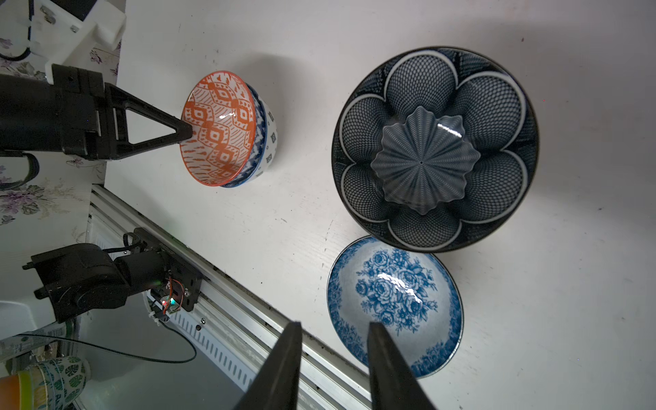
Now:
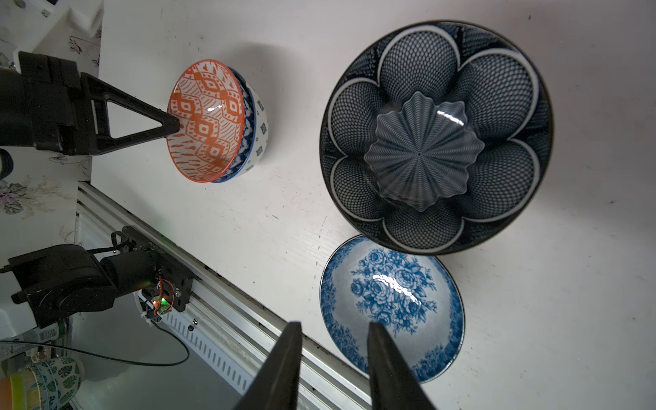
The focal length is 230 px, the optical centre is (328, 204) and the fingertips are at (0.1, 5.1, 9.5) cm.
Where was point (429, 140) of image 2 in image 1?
[431, 150]
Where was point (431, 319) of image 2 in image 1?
[432, 318]
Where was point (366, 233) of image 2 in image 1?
[373, 233]
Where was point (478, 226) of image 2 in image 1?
[474, 227]
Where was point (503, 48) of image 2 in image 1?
[495, 71]
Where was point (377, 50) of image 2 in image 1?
[384, 70]
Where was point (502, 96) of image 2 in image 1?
[495, 112]
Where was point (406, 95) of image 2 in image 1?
[409, 109]
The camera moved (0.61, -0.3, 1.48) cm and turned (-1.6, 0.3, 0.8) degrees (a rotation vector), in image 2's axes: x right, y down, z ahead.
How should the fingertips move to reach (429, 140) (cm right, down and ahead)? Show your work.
Match in image 1: (431, 150)
Lens distortion: small
Corrected for the turn = (431, 150) rotated by (1.6, -0.3, -0.8) degrees = (429, 142)
Parallax in y = 142 - 140 = 2 px, too small to triangulate
Depth ~ 16.0 cm
Right of the camera ~ 7.0 cm
Down from the camera ~ -4.1 cm
Offset = (right, down, depth) - fingertips = (7.0, -4.1, 16.0) - (0.1, 5.1, 9.5) = (6.9, -9.2, 6.5) cm
Between the fingers? no
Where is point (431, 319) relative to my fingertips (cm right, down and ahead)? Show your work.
Match in image 1: (432, 318)
Lens distortion: small
Corrected for the turn = (432, 318) rotated by (1.6, -0.3, -0.8) degrees = (431, 308)
Parallax in y = 308 - 319 = -11 px
Pixels from centre = 308 - 204 = 104 px
Depth = (focal length * move down - pixels from centre * move ahead) / parallax = (230 * (-0.3) - 104 * 1.48) / (-11) = (-69 - 153.92) / (-11) = -222.92 / (-11) = 20.3 cm
Right of the camera ~ 9.0 cm
Down from the camera ~ 9.5 cm
Offset = (right, down, depth) - fingertips = (9.0, 9.5, 20.3) - (0.1, 5.1, 9.5) = (8.9, 4.4, 10.8) cm
Between the fingers? no
